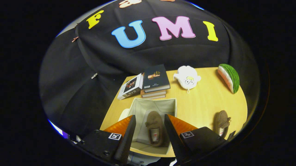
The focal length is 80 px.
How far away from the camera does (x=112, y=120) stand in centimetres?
48.4

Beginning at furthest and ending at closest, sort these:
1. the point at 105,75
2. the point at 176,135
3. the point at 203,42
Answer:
1. the point at 105,75
2. the point at 203,42
3. the point at 176,135

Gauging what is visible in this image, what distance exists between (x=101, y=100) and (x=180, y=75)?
957 millimetres

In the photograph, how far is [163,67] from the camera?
23.20 inches

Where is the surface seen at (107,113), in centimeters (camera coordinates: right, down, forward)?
(-38.8, 28.9, 55.6)

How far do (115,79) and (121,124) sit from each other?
0.93 meters

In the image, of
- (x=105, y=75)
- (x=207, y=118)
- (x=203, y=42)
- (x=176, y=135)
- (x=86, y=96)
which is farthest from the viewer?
(x=105, y=75)

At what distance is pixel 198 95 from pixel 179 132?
45.2cm

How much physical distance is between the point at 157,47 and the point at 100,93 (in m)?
0.92

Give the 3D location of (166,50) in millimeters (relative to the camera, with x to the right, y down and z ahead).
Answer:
(156, -390, 640)

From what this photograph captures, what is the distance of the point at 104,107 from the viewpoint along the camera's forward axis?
838mm

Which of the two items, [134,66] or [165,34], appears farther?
[134,66]

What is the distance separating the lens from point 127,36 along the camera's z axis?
552 mm

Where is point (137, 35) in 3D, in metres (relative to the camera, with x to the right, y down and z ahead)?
(-0.121, -0.537, 0.544)

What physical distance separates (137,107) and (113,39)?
2.524ft

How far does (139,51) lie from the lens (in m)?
0.67

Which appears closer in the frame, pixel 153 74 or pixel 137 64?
pixel 153 74

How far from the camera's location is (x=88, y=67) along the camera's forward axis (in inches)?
28.99

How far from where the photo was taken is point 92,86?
29.68 inches

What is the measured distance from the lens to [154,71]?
1.904ft

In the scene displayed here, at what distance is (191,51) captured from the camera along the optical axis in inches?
23.54

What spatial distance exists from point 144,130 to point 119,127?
1.117 ft

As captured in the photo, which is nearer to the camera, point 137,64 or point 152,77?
point 152,77
